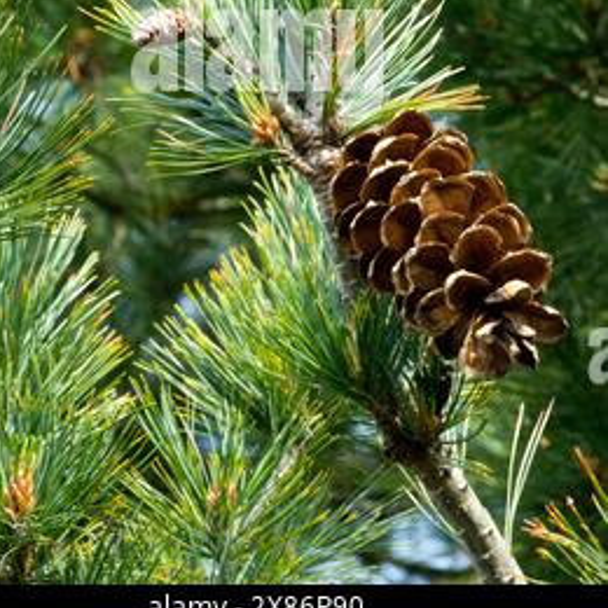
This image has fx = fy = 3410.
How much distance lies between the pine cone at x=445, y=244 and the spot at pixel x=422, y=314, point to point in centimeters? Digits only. 2.6
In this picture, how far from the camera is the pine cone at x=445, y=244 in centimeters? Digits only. 112.5
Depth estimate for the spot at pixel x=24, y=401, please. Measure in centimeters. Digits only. 117.1
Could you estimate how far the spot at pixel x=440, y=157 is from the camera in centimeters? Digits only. 114.7
